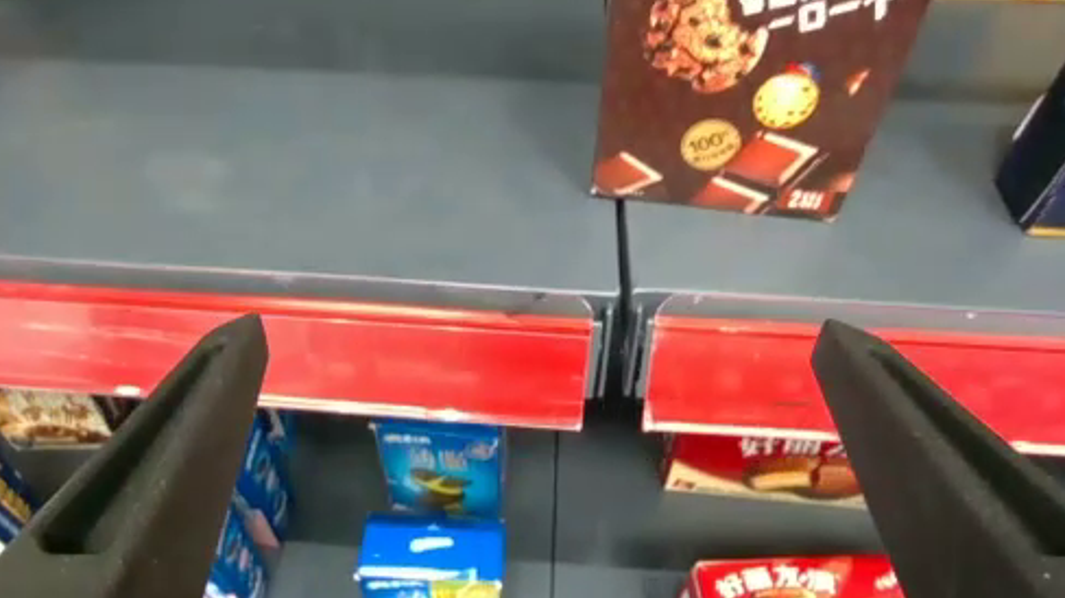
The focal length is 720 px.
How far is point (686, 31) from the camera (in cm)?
21.5
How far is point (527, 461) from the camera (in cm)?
66.3
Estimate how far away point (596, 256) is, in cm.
24.7
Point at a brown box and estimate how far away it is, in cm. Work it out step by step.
Location: (756, 55)
Edge pixels: (605, 75), (888, 94)
Apparent size = √((888 - 605)² + (94 - 75)²) = 284 px
Real size ≈ 8.7 cm
Depth = focal length · real size / apparent size = 720 · 8.7 / 284 = 22.1 cm
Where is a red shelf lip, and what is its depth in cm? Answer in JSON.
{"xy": [369, 359], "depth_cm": 24.5}
